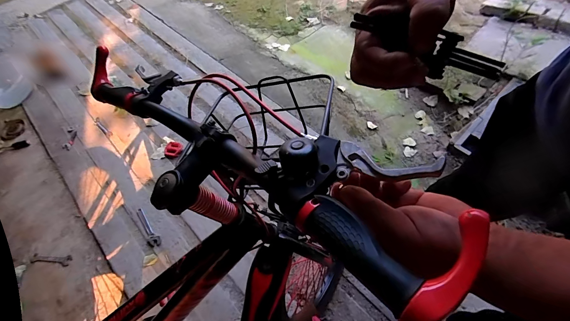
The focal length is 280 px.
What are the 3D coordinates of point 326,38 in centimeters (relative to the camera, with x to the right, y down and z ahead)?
(27.5, -80.1, 183.0)

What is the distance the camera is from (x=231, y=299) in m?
0.95

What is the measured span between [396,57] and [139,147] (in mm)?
1382

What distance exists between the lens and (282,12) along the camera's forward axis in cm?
204.3

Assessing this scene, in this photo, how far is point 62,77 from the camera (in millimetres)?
1758

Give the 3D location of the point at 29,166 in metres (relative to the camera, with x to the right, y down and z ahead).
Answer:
(-1.251, 0.032, 1.368)

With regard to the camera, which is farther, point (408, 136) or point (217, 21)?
point (217, 21)

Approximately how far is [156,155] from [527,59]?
1.77 meters

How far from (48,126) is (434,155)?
201.9 cm

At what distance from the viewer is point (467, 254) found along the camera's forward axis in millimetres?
170

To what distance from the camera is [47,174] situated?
52.48 inches

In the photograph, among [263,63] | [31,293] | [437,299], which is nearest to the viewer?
[437,299]

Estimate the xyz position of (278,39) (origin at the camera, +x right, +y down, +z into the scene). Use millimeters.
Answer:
(-47, -820, 1885)

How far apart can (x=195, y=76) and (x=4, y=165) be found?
1.06 metres

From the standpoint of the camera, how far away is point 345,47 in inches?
69.51

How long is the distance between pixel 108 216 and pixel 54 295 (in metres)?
0.32

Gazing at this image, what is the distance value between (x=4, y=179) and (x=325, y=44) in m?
1.87

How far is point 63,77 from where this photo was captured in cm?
175.8

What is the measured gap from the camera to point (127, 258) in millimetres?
1055

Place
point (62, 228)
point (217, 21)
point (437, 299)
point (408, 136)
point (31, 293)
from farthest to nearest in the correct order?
1. point (217, 21)
2. point (408, 136)
3. point (62, 228)
4. point (31, 293)
5. point (437, 299)

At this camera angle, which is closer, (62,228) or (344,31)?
(62,228)

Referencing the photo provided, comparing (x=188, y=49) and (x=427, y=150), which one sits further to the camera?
(x=188, y=49)

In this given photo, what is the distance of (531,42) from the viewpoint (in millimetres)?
1218
